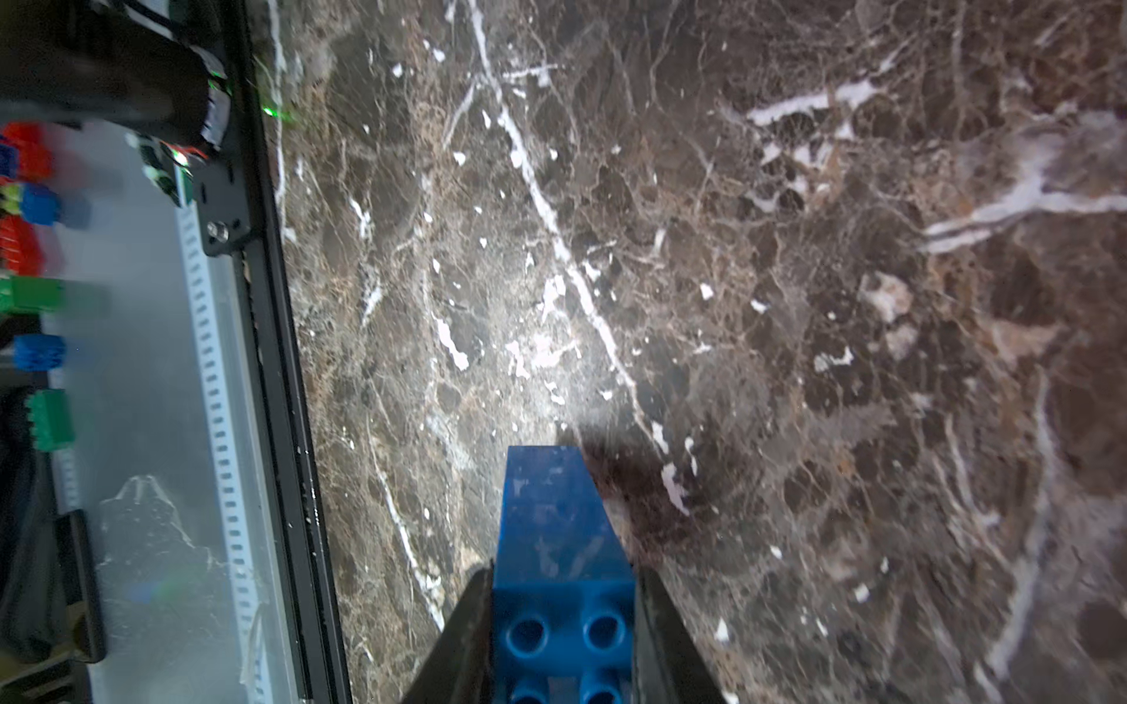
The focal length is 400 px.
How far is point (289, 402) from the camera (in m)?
0.290
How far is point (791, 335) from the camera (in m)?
0.150
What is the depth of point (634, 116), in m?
0.171
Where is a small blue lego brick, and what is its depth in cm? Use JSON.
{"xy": [561, 573], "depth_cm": 8.9}
